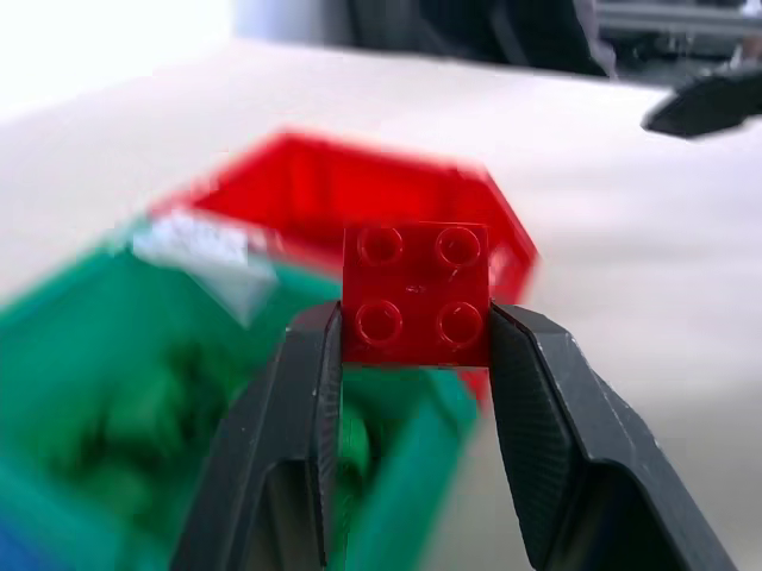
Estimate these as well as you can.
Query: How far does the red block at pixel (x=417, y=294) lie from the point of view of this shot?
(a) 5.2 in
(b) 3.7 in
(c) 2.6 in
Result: b
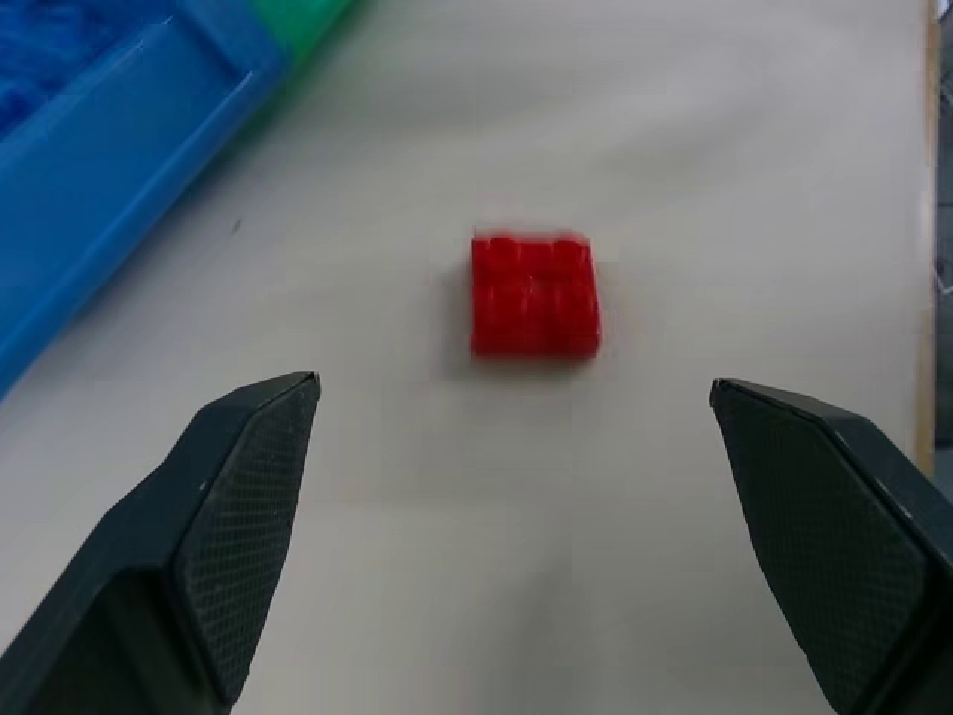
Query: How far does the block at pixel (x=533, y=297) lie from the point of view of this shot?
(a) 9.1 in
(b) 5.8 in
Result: b
